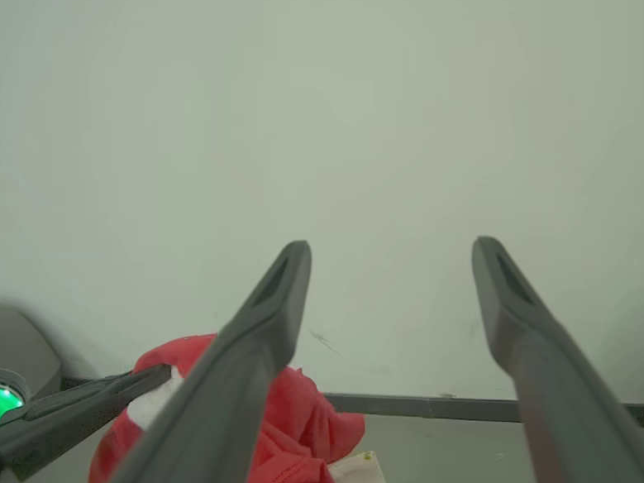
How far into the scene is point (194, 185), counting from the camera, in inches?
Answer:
24.8 in
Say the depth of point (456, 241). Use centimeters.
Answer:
50.5 cm
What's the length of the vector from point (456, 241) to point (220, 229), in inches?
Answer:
14.2 in
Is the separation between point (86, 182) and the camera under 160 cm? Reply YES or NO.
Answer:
YES
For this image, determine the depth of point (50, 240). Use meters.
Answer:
0.844 m
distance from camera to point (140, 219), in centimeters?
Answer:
71.4 cm
